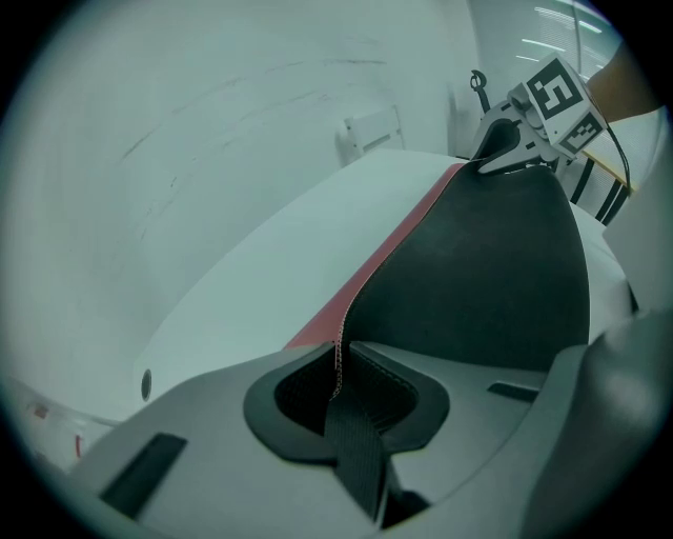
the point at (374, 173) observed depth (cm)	29.3
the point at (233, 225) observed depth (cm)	38.9
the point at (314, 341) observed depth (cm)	12.9
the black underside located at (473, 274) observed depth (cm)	12.2
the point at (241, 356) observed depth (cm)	14.4
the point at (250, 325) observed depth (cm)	16.4
